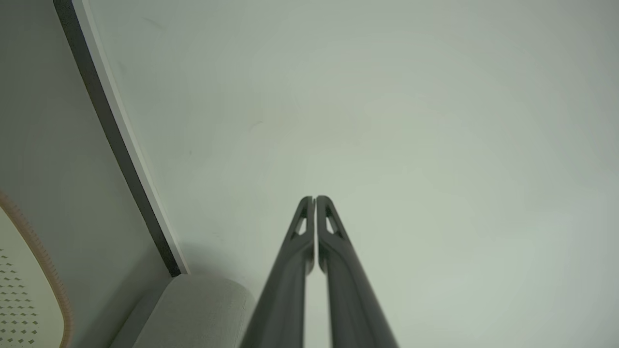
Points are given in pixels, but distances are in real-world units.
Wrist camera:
Prompt: Find the distance between the spot at pixel (288,186) and the spot at pixel (533,39). Spell it out.
Response: Sixty-four centimetres.

Prompt: Could you tell me how far apart the spot at pixel (517,189) and the spot at pixel (452,132) really are? Spell it out.
Response: Twenty-eight centimetres.

Prompt: I'd like to know the distance between the spot at pixel (129,66) and the spot at pixel (122,164). Spell it out.
Response: Twenty-six centimetres.

Prompt: Estimate how far from the lens the spot at pixel (122,164) is. Spell it out.
Response: Sixty-two centimetres.

Prompt: Depth estimate for the spot at pixel (517,189), please. Spell it out.
Response: Sixty-four centimetres.

Prompt: Who's farther from the camera here, the spot at pixel (129,66) or the spot at pixel (148,232)?
Response: The spot at pixel (148,232).

Prompt: Depth estimate for the spot at pixel (452,132), please. Spell it out.
Response: Fifty-eight centimetres.

